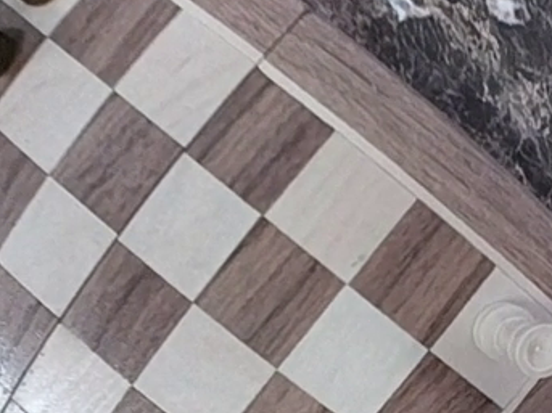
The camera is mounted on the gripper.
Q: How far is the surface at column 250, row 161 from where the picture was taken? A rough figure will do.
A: 0.15 meters
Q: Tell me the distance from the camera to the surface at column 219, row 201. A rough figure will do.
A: 0.15 meters
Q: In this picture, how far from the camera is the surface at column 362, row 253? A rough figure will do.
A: 0.15 meters
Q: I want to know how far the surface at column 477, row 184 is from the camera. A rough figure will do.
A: 0.15 meters
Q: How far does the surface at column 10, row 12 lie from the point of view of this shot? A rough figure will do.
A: 0.16 meters
